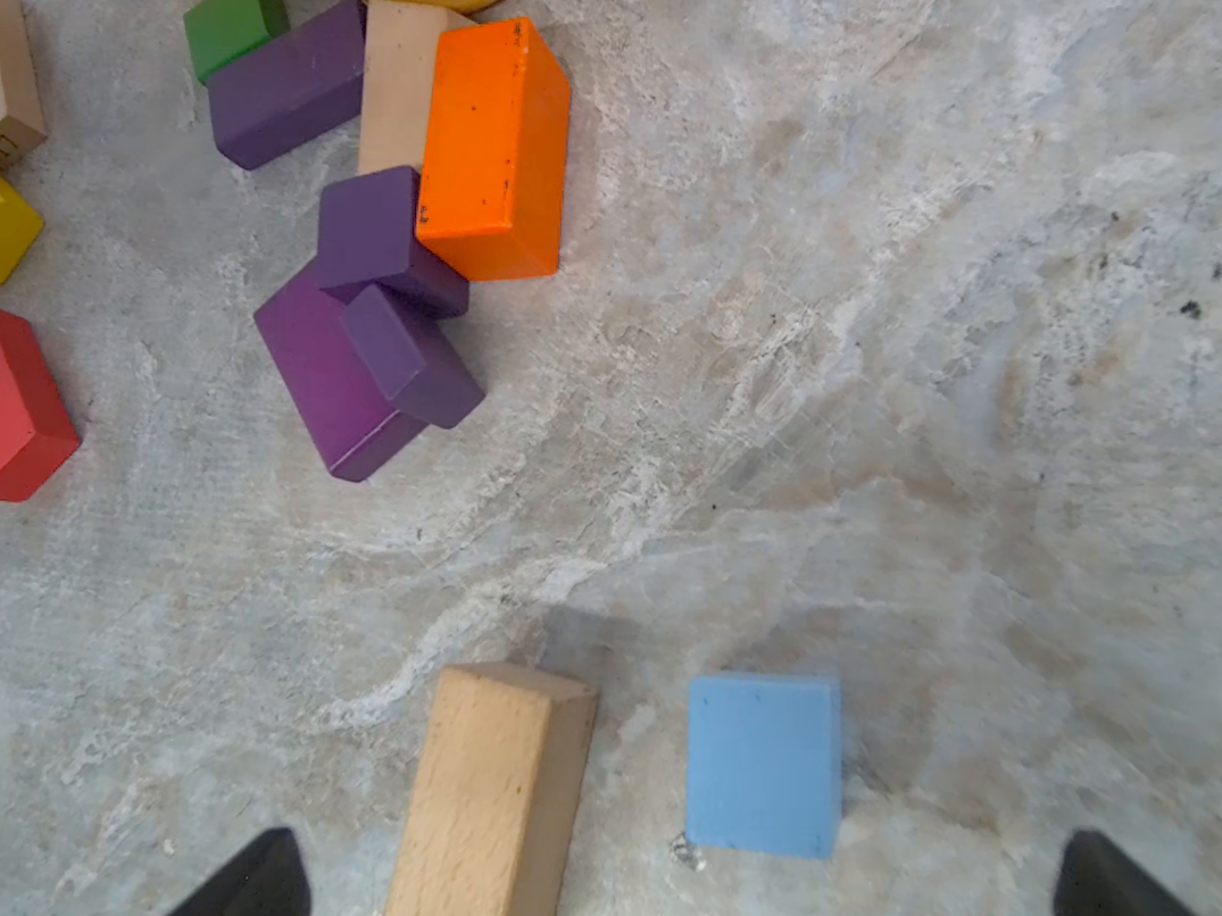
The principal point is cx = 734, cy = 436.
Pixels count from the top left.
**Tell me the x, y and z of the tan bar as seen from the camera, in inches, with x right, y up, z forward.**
[-2.0, -3.6, 7.4]

